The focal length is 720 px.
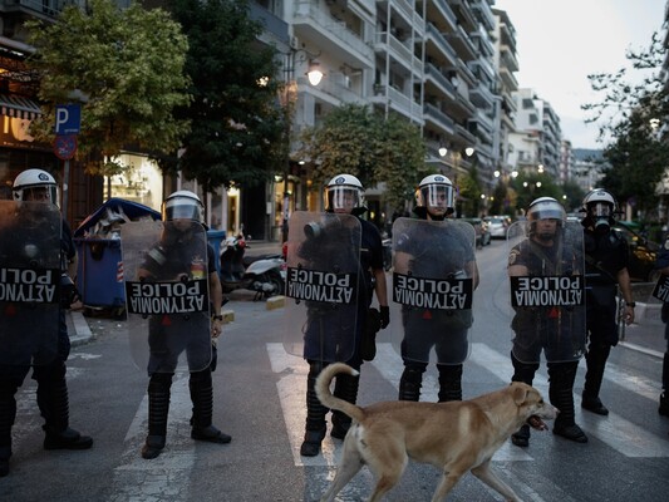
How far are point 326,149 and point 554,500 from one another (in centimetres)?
2572

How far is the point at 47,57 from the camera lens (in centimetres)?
1338

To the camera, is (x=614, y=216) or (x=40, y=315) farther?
(x=614, y=216)

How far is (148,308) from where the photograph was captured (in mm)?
4993

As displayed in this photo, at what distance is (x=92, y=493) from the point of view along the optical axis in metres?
4.21

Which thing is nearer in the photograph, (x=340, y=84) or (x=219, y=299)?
(x=219, y=299)

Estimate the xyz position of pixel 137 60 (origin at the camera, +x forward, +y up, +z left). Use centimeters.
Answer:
(1361, 363, 376)

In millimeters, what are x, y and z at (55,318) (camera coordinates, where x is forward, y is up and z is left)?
(4900, -461, 1915)

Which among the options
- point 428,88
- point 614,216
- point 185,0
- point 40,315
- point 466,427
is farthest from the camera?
point 428,88

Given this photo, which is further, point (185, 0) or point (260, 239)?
point (260, 239)

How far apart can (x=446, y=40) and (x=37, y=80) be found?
48.2 metres

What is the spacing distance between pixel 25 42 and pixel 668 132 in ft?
50.3

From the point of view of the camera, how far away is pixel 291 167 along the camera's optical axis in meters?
33.5

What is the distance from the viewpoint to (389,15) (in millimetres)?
41695

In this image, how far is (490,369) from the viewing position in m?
8.12

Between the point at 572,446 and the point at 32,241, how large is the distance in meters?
4.15

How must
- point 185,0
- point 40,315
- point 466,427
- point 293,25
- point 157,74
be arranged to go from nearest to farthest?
point 466,427 → point 40,315 → point 157,74 → point 185,0 → point 293,25

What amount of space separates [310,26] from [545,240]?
28807mm

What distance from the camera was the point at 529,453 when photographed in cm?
517

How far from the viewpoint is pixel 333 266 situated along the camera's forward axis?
520 centimetres

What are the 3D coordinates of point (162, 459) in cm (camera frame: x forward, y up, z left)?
(484, -142, 117)

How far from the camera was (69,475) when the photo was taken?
4.54m

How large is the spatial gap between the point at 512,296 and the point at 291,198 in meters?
30.8
